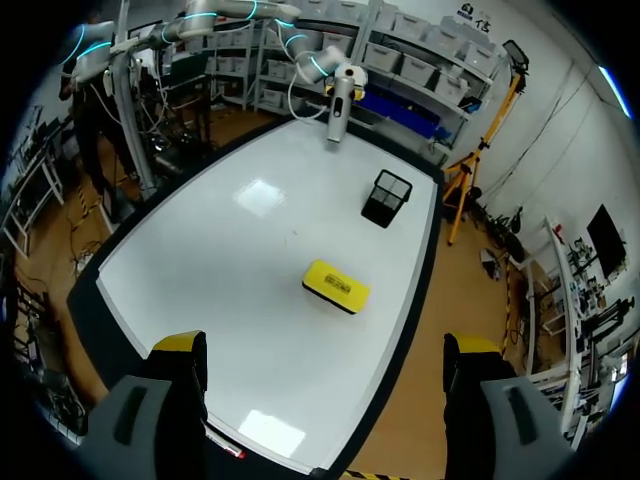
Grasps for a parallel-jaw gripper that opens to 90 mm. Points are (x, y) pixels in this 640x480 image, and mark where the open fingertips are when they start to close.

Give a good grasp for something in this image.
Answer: [[371, 183], [406, 203]]

